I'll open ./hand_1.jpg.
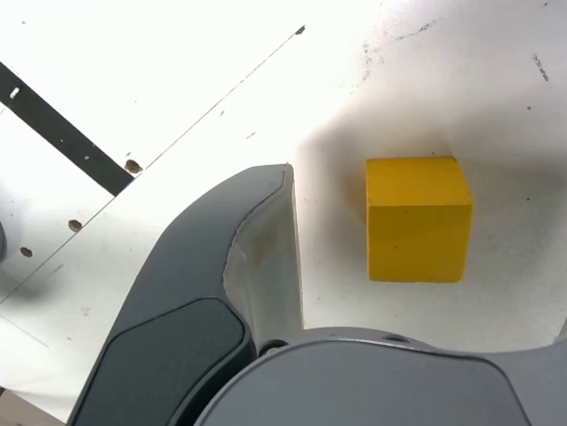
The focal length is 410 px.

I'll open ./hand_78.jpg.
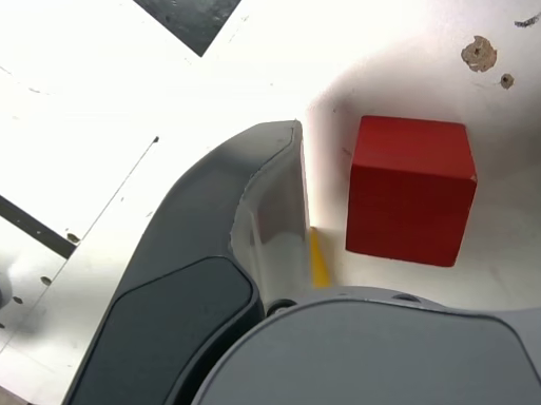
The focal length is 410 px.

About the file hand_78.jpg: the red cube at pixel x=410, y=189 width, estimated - 4.0cm.
